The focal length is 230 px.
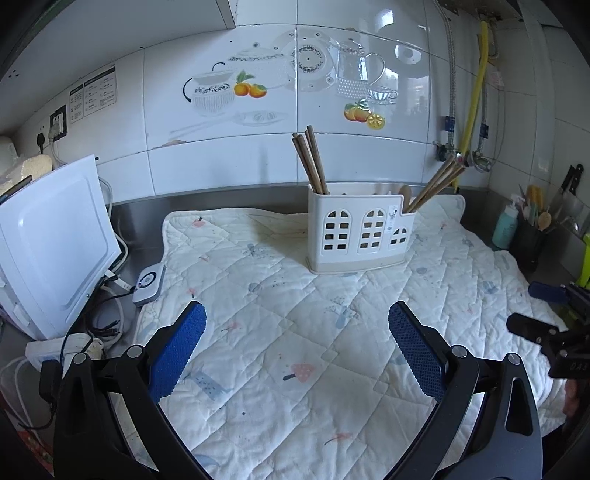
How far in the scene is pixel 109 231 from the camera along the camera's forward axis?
0.368 m

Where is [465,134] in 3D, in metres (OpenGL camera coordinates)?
(0.458, 0.284, -0.444)

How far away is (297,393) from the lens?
0.673ft

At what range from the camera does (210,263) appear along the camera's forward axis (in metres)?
0.411

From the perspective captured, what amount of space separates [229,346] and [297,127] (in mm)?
411

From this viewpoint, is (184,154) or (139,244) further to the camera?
(139,244)

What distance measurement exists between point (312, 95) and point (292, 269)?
1.139 feet

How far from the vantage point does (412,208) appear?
0.367 m

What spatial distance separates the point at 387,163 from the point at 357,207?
238 millimetres

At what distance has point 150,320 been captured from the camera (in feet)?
0.884

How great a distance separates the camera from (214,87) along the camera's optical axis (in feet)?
1.175

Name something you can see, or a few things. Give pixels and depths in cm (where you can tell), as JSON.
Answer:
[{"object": "yellow hose", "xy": [476, 92]}, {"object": "dark utensil pot", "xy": [531, 236]}, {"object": "quilted mat", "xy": [295, 332], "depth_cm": 28.1}, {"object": "teal bottle", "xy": [507, 221]}, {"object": "power strip", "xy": [66, 347]}, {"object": "white appliance", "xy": [52, 243]}]

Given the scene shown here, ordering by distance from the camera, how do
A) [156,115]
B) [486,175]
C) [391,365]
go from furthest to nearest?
[486,175] > [156,115] > [391,365]

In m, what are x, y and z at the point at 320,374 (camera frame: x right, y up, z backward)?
(0.027, -0.155, -0.227)

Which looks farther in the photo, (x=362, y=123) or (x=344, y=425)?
(x=362, y=123)

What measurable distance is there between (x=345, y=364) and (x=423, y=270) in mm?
255

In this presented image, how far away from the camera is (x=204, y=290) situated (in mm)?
348

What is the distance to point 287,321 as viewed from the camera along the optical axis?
0.298 meters
